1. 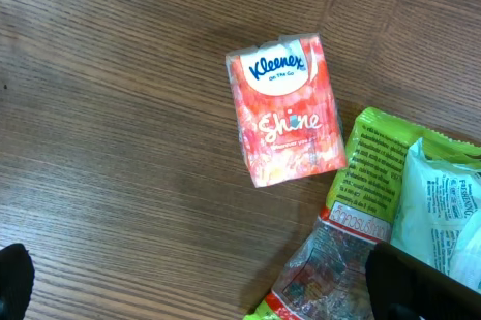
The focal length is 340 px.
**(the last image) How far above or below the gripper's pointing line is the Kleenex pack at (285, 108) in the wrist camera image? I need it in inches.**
0.5 up

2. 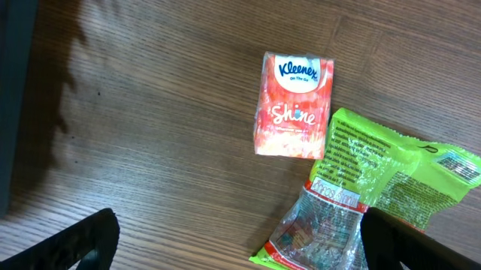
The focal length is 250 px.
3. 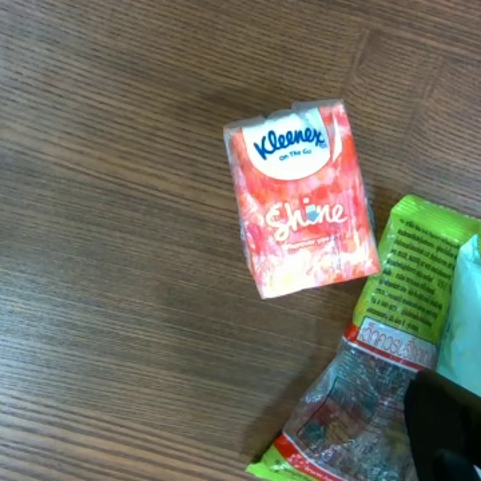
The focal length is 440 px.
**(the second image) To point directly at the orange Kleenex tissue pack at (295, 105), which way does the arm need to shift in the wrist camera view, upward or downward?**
up

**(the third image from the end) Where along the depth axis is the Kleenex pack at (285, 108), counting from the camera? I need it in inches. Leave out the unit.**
6.9

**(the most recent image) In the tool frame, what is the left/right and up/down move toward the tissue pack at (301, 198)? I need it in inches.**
1.8 to the right, 0.4 up

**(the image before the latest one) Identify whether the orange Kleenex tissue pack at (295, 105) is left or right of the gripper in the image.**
right

